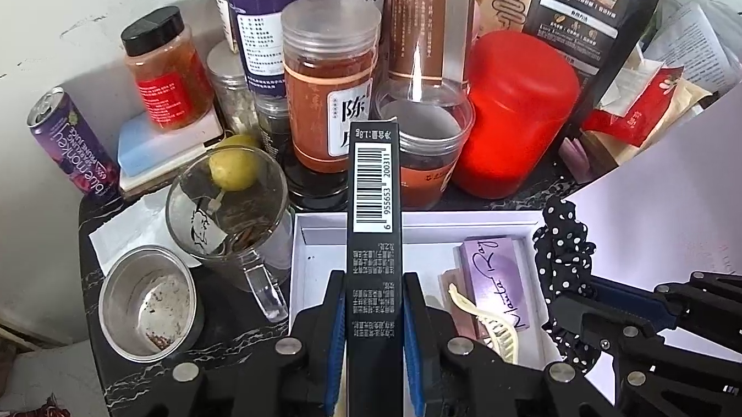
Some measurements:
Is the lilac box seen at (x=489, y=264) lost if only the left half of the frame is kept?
Yes.

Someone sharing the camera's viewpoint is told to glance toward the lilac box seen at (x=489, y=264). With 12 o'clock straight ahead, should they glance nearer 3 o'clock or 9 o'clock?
3 o'clock.

